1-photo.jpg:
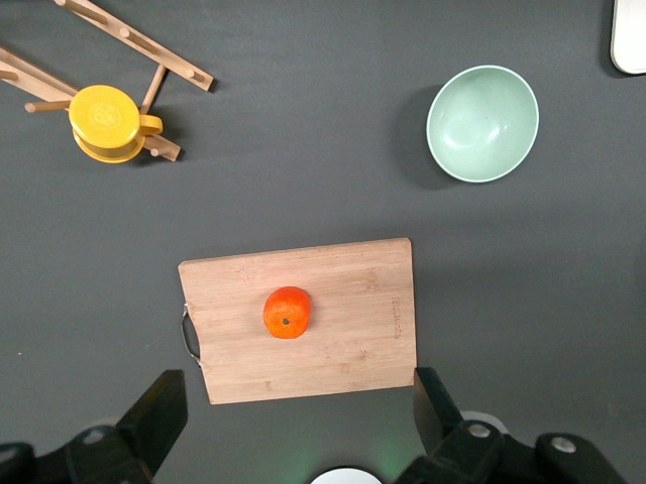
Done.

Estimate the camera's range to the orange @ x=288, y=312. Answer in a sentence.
The distance from the camera to the orange @ x=288, y=312 comes out to 0.517 meters.

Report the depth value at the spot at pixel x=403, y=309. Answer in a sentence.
The distance from the camera to the spot at pixel x=403, y=309 comes out to 0.576 meters.

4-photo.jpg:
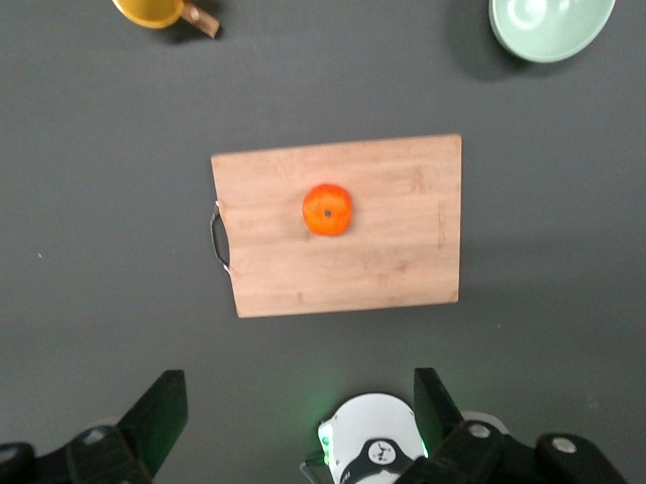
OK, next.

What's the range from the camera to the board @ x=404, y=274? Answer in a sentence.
The board @ x=404, y=274 is at a depth of 0.564 meters.

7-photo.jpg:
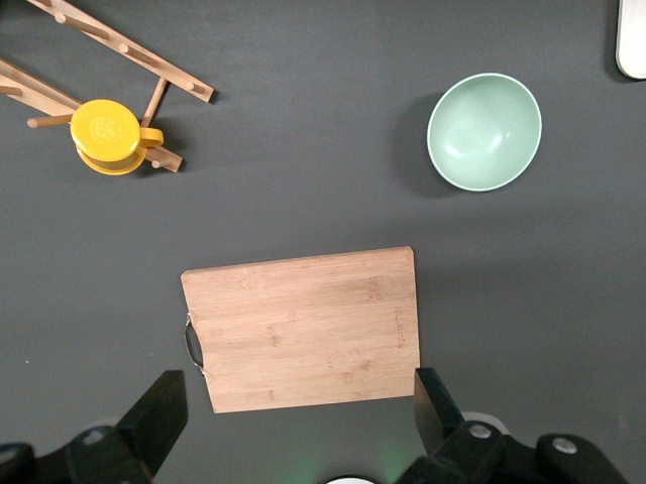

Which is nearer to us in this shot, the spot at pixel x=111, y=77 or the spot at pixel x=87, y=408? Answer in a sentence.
Comparing the spot at pixel x=111, y=77 and the spot at pixel x=87, y=408, the smaller distance from the camera belongs to the spot at pixel x=111, y=77.

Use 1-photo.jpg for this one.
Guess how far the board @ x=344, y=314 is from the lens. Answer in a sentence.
The camera sees the board @ x=344, y=314 at a depth of 0.577 meters.

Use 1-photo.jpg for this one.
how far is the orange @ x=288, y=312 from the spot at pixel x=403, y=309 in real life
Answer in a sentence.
The straight-line distance between the spot at pixel x=403, y=309 and the orange @ x=288, y=312 is 0.174 meters.

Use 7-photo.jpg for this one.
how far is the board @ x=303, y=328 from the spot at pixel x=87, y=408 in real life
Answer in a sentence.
Measured in 3D, the distance from the spot at pixel x=87, y=408 to the board @ x=303, y=328 is 0.394 meters.

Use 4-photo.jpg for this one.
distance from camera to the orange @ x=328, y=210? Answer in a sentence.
The estimated depth of the orange @ x=328, y=210 from the camera is 0.481 meters.

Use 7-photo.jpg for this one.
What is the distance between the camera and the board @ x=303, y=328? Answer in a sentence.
In camera coordinates, the board @ x=303, y=328 has a depth of 0.576 meters.

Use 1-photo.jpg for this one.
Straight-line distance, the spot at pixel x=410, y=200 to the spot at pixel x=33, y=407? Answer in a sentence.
The Euclidean distance from the spot at pixel x=410, y=200 to the spot at pixel x=33, y=407 measures 0.684 meters.

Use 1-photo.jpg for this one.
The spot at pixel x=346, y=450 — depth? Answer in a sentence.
The distance from the camera to the spot at pixel x=346, y=450 is 0.662 meters.

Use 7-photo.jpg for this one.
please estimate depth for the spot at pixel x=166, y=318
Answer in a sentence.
The distance between the lens and the spot at pixel x=166, y=318 is 0.590 meters.

